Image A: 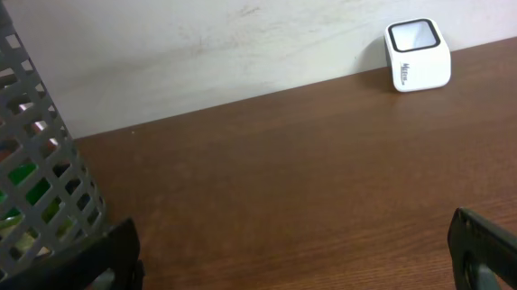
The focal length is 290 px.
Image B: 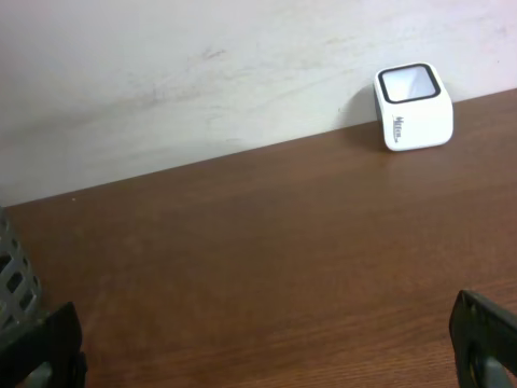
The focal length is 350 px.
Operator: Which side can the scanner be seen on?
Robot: right
